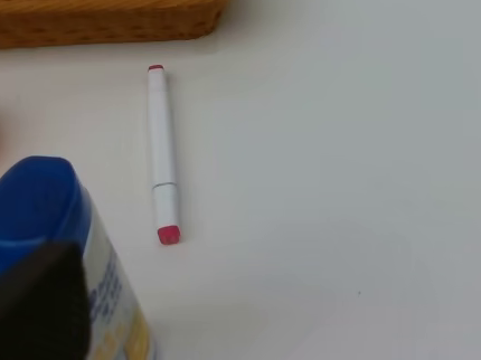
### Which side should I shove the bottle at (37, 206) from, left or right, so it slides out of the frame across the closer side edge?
Right.

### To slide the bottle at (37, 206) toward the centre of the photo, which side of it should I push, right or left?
Left.

